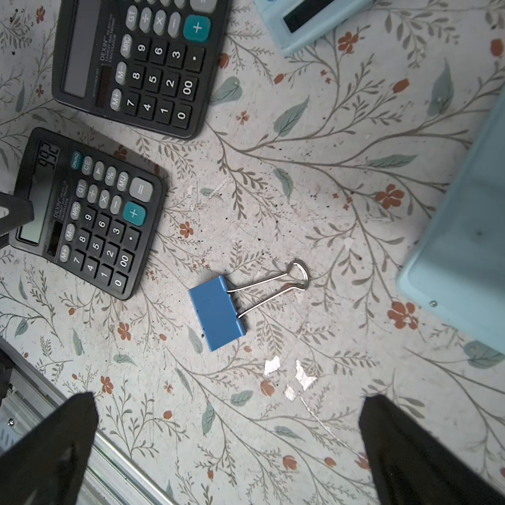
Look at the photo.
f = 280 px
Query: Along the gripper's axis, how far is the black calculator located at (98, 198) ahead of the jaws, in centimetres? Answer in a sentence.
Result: Only counting the approach direction, the black calculator located at (98, 198) is forward of the fingertip plane by 20.7 centimetres.
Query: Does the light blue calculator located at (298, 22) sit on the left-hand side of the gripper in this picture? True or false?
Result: False
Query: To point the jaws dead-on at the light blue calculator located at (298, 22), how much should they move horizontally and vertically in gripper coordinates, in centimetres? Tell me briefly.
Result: Go 4.2 centimetres to the right and 12.8 centimetres up.
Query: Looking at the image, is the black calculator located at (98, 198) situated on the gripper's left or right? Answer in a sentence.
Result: Aligning the TCP with the black calculator located at (98, 198) requires a shift to the left.
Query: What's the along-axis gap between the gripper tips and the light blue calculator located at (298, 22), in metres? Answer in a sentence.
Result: Depth-wise, along the approach, the light blue calculator located at (298, 22) lies in front of the fingers by 0.162 metres.
